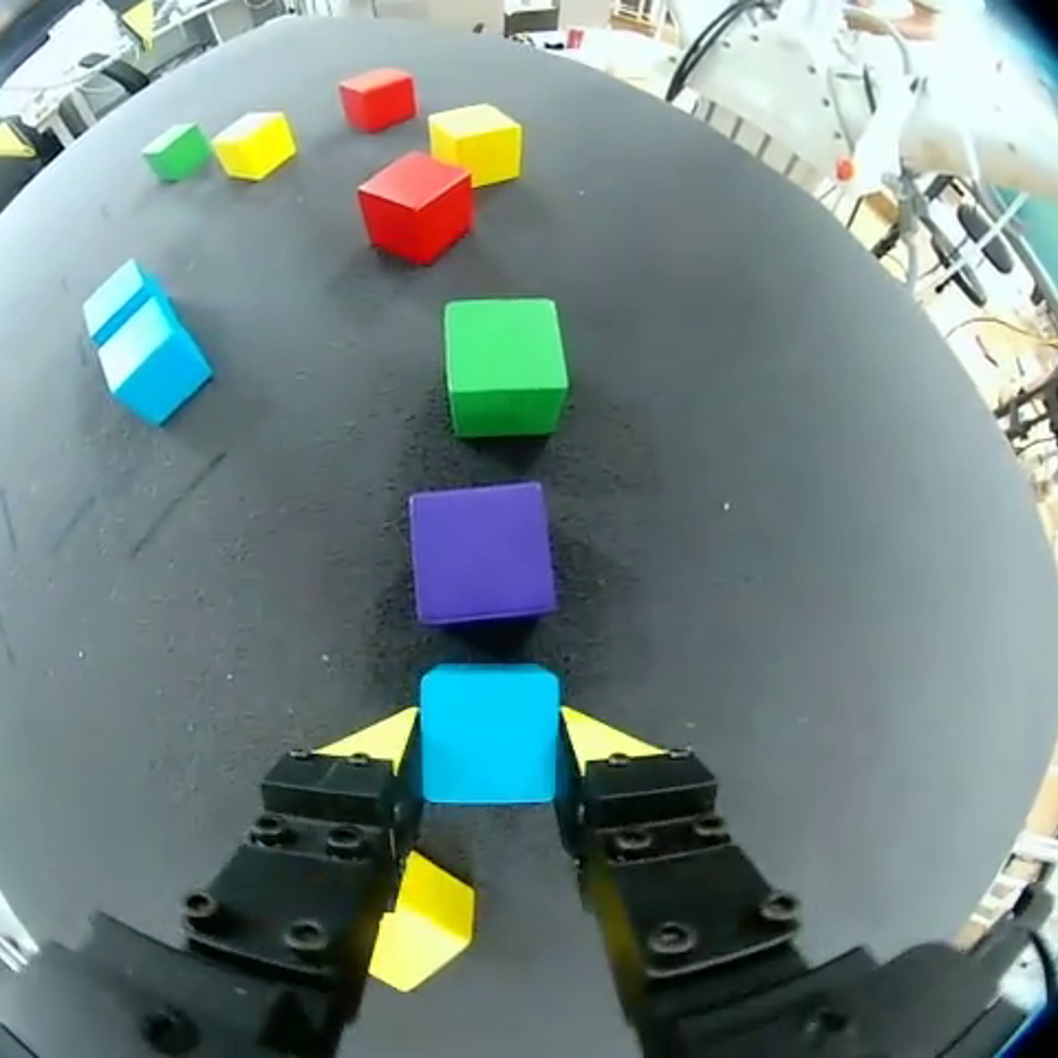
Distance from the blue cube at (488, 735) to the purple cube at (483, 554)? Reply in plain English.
From the purple cube at (483, 554) to the blue cube at (488, 735) it is 41 mm.
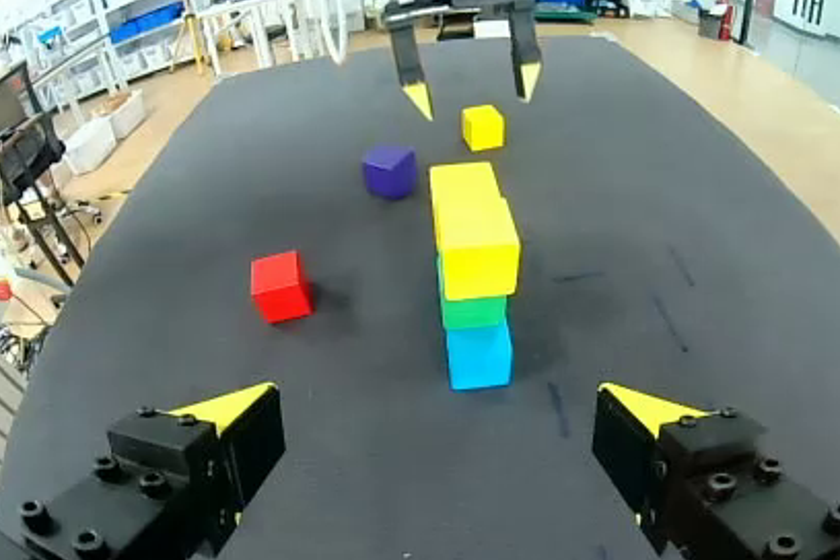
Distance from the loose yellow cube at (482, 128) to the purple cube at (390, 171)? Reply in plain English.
From the purple cube at (390, 171) to the loose yellow cube at (482, 128) it is 105 mm.
